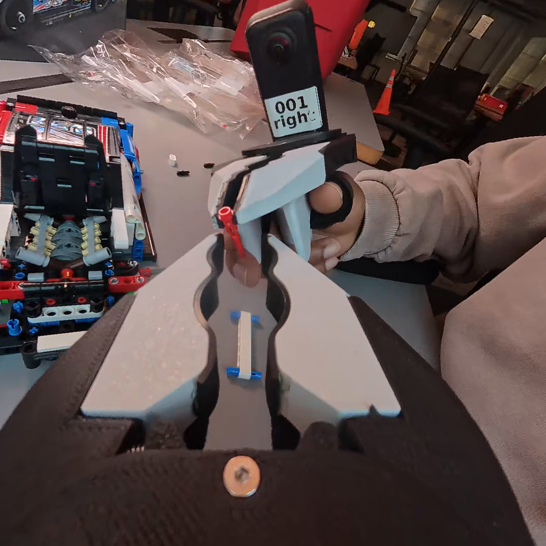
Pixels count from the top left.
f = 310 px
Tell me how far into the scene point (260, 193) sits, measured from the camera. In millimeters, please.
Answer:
126 millimeters
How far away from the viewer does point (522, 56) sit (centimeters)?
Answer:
526.2 centimeters
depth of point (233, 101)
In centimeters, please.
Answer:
50.4 centimeters
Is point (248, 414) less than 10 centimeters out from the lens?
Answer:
nope
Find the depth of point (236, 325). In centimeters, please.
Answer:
23.8 centimeters
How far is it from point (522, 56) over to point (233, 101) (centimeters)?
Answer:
699.7 centimeters
